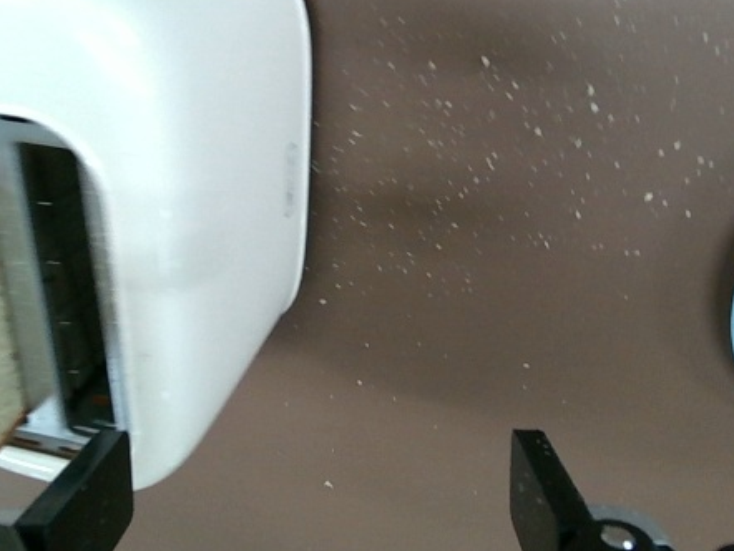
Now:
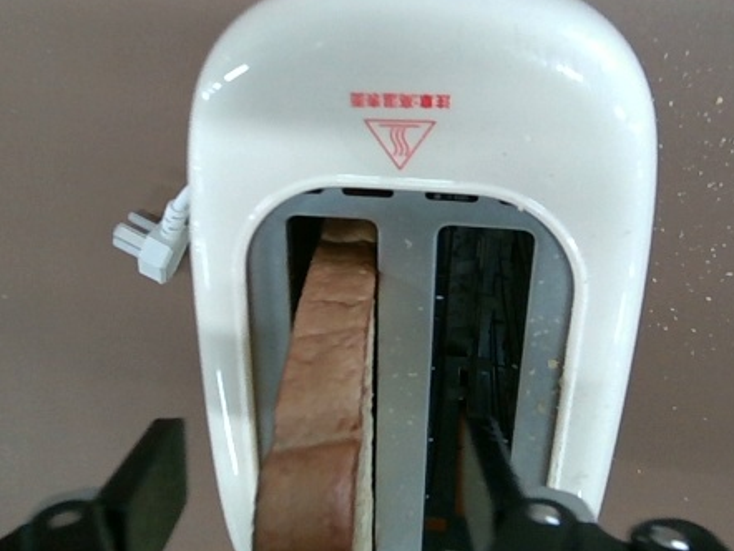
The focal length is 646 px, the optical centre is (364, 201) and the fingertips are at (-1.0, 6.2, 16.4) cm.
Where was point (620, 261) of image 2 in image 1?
[132, 178]
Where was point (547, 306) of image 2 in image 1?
[97, 212]
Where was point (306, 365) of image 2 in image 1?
out of view
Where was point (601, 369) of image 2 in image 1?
[141, 266]
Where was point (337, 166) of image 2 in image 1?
out of view
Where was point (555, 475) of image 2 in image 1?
[125, 353]
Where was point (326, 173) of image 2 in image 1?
out of view
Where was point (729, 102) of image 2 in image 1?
[441, 67]
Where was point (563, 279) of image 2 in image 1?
[97, 190]
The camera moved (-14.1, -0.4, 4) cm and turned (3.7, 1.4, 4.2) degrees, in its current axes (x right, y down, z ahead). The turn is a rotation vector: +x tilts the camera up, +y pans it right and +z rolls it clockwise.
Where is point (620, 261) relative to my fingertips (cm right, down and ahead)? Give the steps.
Same point in image 1: (132, 178)
Lens distortion: small
Corrected for the turn = (132, 178) rotated by (-3.7, -1.4, -4.2) degrees = (114, 237)
Disparity in x = 114 - 620 = -506 px
Pixels from centre = 114 - 364 = -250 px
Depth = (focal length × move right - pixels from centre × move ahead) / disparity = (646 × (-14.1) - (-250) × 4) / (-506) = (-9108.6 - (-1000)) / (-506) = -8108.6 / (-506) = 16.0 cm
Right of the camera = (x - centre x) × depth / focal length = (620 - 364) × 16.0 / 646 = 6.3 cm
Down from the camera = (y - centre y) × depth / focal length = (261 - 201) × 16.0 / 646 = 1.5 cm
Offset = (right, down, depth) - fingertips = (6.3, 1.5, 16.0) - (-1.0, 6.2, 16.4) = (7.3, -4.7, -0.4) cm
Is that point where the fingertips would close? no
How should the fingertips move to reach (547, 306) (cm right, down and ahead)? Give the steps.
Same point in image 1: (97, 212)
Lens distortion: small
Corrected for the turn = (97, 212) rotated by (-3.7, -1.4, -4.2) degrees = (80, 275)
Disparity in x = 80 - 547 = -467 px
Pixels from centre = 80 - 364 = -284 px
Depth = (focal length × move right - pixels from centre × move ahead) / disparity = (646 × (-14.1) - (-284) × 4) / (-467) = (-9108.6 - (-1136)) / (-467) = -7972.6 / (-467) = 17.1 cm
Right of the camera = (x - centre x) × depth / focal length = (547 - 364) × 17.1 / 646 = 4.8 cm
Down from the camera = (y - centre y) × depth / focal length = (306 - 201) × 17.1 / 646 = 2.8 cm
Offset = (right, down, depth) - fingertips = (4.8, 2.8, 17.1) - (-1.0, 6.2, 16.4) = (5.8, -3.4, 0.7) cm
Is that point where the fingertips would close? no
